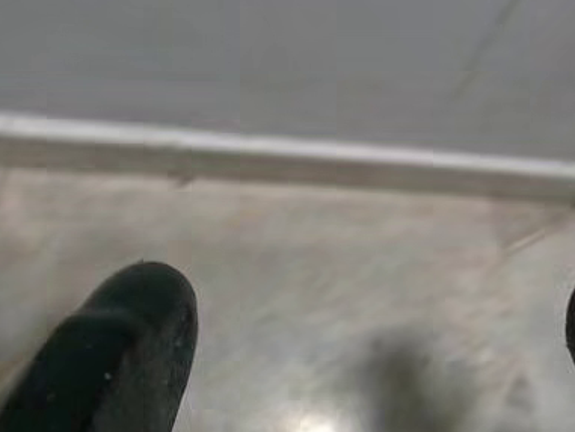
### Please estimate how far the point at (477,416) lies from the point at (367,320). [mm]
167 mm

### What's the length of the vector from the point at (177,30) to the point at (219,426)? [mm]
384 mm

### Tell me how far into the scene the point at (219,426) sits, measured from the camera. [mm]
621 mm

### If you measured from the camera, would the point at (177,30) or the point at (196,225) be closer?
the point at (177,30)

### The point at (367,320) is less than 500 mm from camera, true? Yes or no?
no

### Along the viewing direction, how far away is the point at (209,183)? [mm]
695 mm

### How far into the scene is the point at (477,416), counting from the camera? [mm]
670 mm

